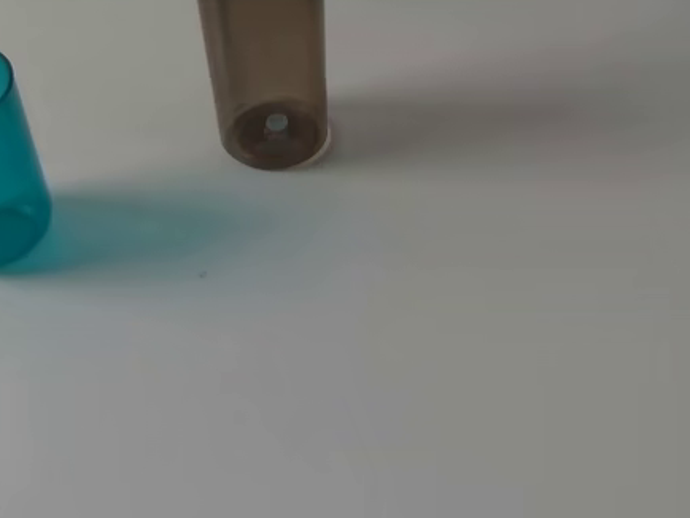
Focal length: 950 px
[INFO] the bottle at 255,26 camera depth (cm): 46.7
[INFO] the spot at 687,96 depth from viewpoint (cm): 57.7
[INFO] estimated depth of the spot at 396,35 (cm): 62.0
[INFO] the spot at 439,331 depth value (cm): 45.7
